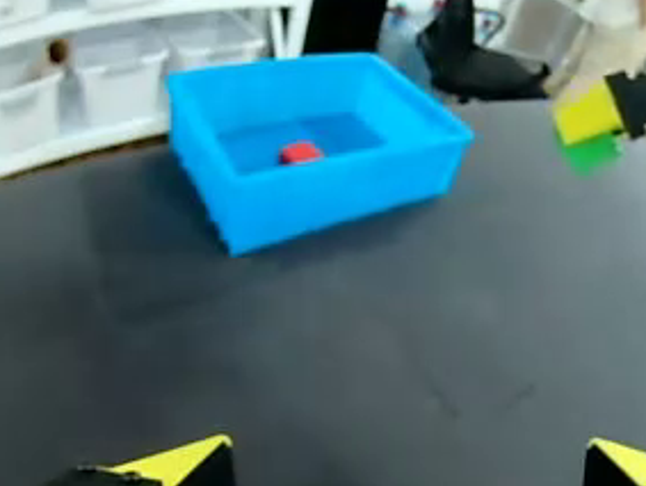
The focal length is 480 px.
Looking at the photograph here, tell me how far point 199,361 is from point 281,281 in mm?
87

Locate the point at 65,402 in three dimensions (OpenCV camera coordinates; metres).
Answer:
(-0.156, 0.090, 0.245)

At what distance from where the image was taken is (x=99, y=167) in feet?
1.312

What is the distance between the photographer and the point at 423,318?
339 mm

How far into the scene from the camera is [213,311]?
31.3 centimetres

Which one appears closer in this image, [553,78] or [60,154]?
[60,154]

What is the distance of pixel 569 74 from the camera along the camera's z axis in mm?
1549

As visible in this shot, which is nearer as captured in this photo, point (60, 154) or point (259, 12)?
point (60, 154)

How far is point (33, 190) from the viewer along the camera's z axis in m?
0.366

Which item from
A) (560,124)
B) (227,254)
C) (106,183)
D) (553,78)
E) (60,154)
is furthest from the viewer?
(553,78)

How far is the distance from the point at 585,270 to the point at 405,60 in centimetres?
173.4

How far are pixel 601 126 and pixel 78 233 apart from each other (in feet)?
1.170

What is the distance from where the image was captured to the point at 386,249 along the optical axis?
38.6cm

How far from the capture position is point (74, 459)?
0.736 feet

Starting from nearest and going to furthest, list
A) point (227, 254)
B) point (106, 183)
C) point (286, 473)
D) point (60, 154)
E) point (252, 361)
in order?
point (286, 473)
point (252, 361)
point (227, 254)
point (106, 183)
point (60, 154)

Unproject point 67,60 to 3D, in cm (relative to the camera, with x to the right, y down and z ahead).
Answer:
(-75.6, -52.2, 118.2)

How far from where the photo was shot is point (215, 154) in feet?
1.055

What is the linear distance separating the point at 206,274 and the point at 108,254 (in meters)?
0.079

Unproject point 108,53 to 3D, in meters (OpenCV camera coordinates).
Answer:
(-0.701, -0.596, 1.345)

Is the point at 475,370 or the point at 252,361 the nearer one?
the point at 252,361

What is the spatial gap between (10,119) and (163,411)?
4.430 feet

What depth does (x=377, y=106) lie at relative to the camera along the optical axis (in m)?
0.497

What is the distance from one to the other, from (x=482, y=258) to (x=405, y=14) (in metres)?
1.935
